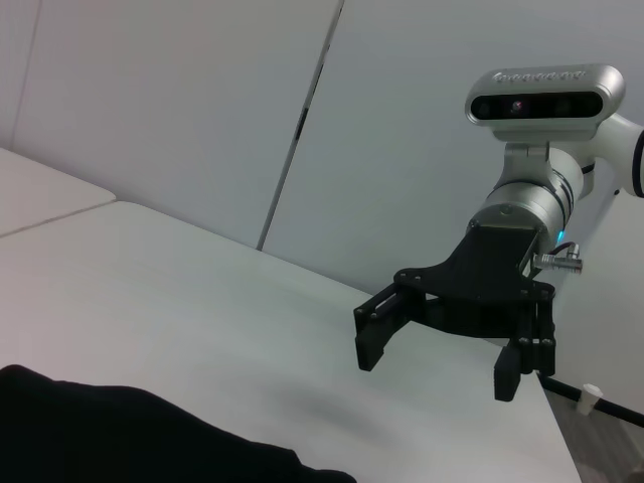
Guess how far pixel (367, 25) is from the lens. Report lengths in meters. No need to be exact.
approximately 0.76 m
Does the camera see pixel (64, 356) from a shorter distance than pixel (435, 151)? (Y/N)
Y
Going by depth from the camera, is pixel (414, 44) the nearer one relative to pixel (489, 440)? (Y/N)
N
